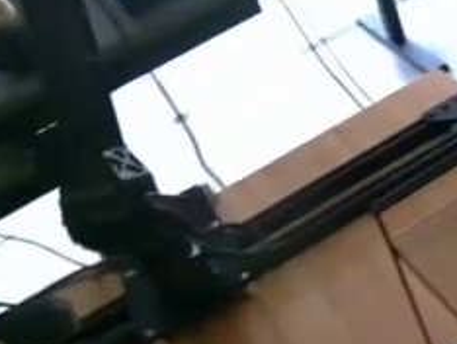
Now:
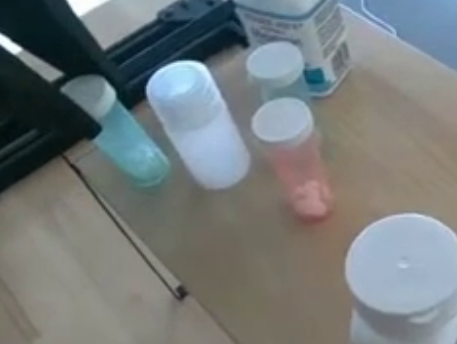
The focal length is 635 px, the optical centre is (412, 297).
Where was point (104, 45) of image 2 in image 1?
[372, 141]
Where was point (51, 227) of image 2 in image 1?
[326, 295]
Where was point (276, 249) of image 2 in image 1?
out of view
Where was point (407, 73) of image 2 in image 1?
out of view
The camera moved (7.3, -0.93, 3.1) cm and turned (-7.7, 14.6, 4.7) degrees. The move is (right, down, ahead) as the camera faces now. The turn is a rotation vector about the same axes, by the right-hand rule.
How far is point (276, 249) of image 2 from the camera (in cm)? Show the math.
Same point in image 1: out of view, so can't triangulate
Depth ≈ 32.2 cm
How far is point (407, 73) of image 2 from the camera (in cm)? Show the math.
Same point in image 1: out of view, so can't triangulate
Depth ≈ 37.9 cm
